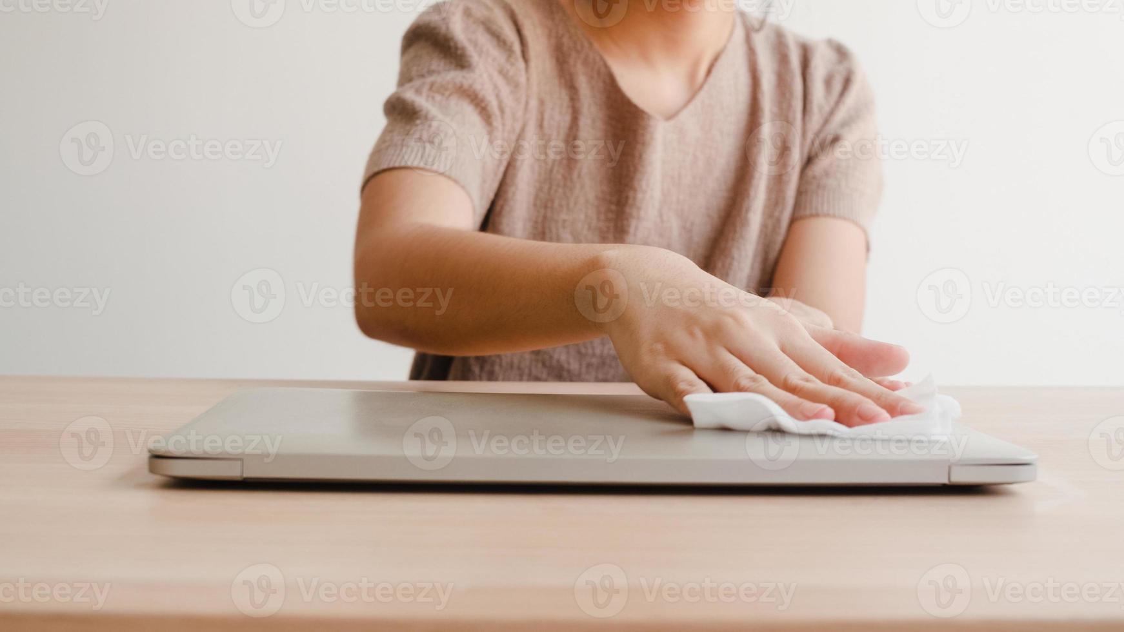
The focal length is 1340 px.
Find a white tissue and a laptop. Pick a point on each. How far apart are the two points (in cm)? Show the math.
White tissue: at (781, 421), depth ≈ 50.0 cm
Laptop: at (546, 442), depth ≈ 49.1 cm
Offset across the image ≈ 8.8 cm
Depth offset = 50.0 - 49.1 = 0.9 cm
Total distance = √(offset across the image² + depth offset²) = √(8.8² + 0.9²) = 8.8 cm
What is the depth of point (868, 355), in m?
0.597
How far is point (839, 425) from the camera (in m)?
0.499
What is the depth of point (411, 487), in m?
0.469
